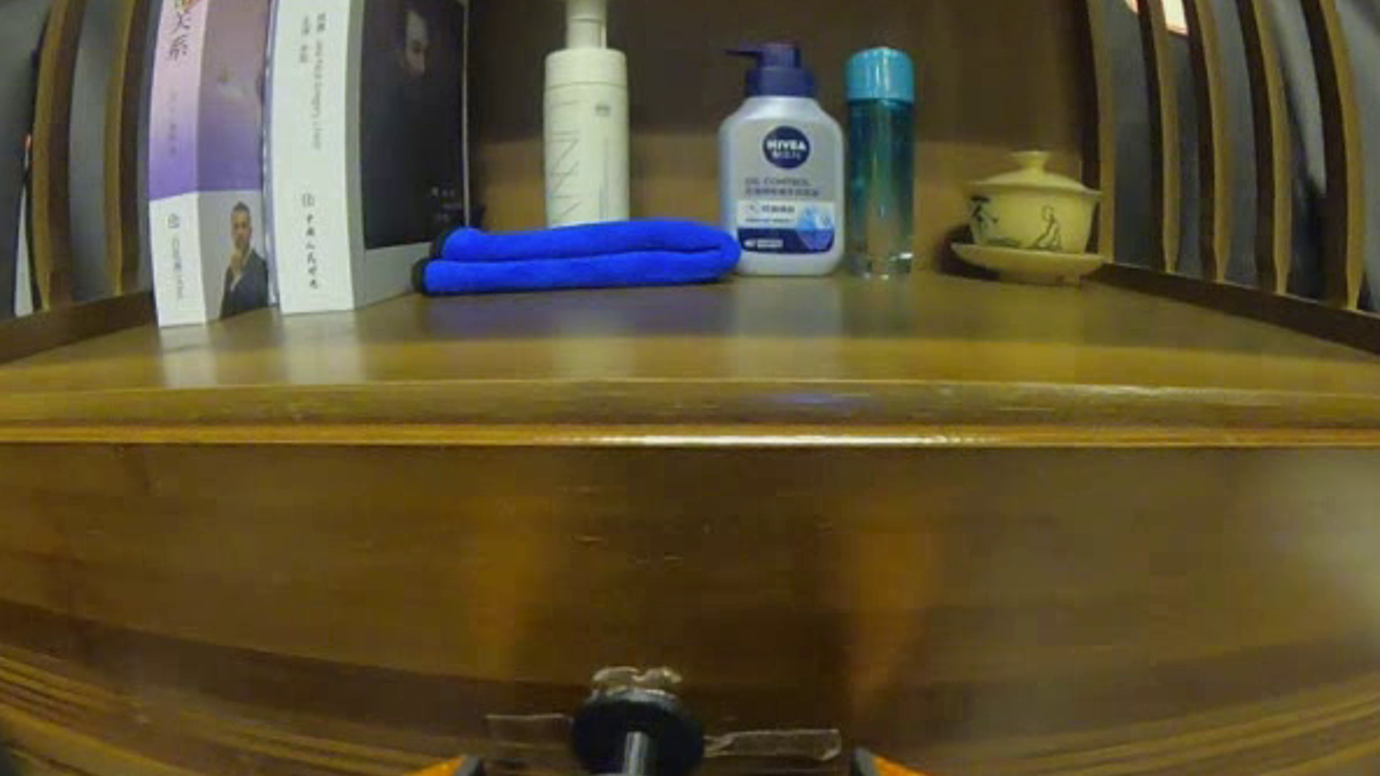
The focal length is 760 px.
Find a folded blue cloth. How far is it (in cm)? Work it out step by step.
Location: (579, 259)
Opposite edges: (426, 262), (741, 249)
Apparent span = sqrt((741 - 426)**2 + (262 - 249)**2) = 315 px
True span ~ 13.4 cm
Depth = focal length * true span / apparent span = 760 * 13.4 / 315 = 32.3 cm
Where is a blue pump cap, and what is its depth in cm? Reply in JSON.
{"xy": [777, 78], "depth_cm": 32.4}
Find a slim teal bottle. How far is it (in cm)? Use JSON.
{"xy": [879, 157], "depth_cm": 34.6}
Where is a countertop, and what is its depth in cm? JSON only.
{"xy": [691, 374], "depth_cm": 14.2}
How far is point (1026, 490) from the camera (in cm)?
13.2
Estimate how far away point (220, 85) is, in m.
0.24
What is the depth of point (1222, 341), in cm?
20.5
